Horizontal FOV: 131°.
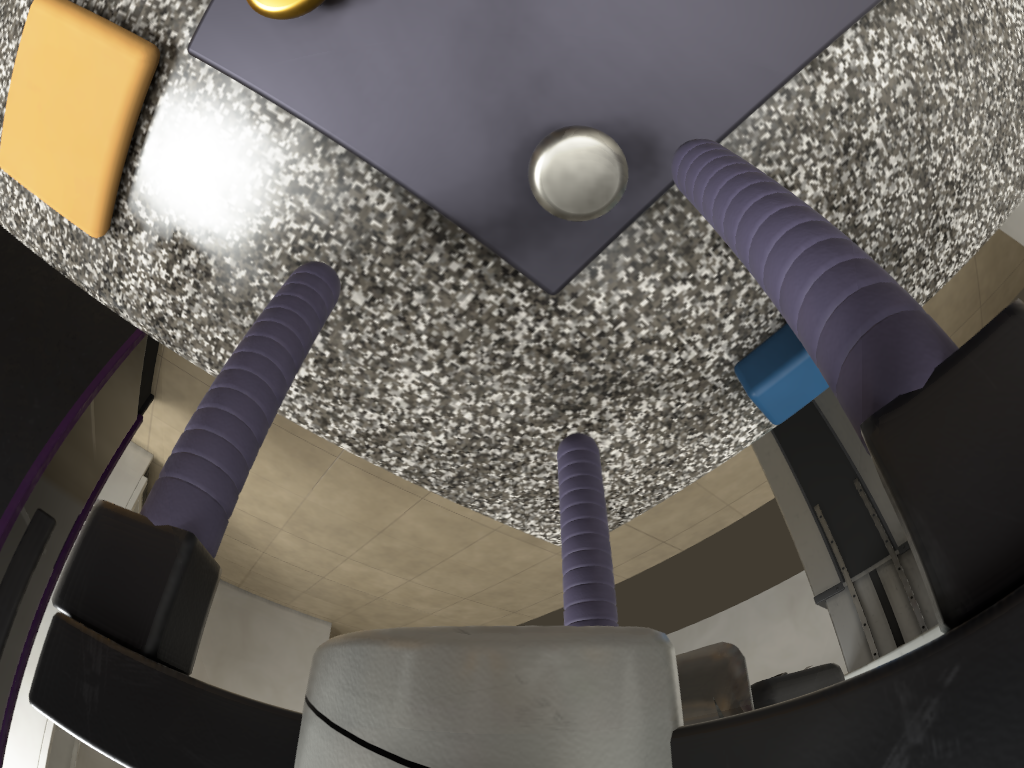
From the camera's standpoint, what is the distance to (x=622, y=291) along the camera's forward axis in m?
0.170

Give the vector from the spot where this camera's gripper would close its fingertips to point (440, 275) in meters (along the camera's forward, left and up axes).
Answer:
(0.025, 0.032, 0.017)

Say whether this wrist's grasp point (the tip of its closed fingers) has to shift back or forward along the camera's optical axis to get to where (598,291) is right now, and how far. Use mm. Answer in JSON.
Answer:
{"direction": "forward", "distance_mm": 31}

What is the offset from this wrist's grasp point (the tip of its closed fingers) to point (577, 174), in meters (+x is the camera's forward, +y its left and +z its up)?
(-0.029, -0.012, 0.032)

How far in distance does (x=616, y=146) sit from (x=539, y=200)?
2.6 centimetres

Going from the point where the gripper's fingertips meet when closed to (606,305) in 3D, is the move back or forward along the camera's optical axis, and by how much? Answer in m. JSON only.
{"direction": "forward", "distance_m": 0.035}

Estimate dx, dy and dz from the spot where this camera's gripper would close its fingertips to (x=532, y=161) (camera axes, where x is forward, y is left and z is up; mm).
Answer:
(-30, 0, 35)

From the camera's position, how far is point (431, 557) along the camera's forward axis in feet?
7.104

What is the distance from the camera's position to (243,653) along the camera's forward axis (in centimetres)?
234.6

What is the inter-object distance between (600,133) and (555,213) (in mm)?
26

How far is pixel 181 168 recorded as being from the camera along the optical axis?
12.5cm

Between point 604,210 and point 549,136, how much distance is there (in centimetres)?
2.6

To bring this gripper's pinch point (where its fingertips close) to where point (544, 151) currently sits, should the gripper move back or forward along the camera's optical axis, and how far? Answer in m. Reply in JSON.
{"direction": "back", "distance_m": 0.033}

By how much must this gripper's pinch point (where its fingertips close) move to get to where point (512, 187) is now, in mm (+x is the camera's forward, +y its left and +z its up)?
(-10, 5, 36)

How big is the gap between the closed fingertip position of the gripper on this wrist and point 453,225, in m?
0.043

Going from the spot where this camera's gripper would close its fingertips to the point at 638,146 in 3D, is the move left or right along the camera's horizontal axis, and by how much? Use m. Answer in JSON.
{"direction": "right", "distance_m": 0.034}

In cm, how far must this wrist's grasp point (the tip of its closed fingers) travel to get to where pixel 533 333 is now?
4.3

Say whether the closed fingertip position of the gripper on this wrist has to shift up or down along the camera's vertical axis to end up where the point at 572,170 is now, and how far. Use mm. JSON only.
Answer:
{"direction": "up", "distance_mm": 33}

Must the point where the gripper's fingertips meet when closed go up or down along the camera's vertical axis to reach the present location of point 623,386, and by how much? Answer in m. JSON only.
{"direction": "down", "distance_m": 0.026}

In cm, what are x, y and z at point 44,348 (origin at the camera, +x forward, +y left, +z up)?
(68.8, 119.8, 9.1)
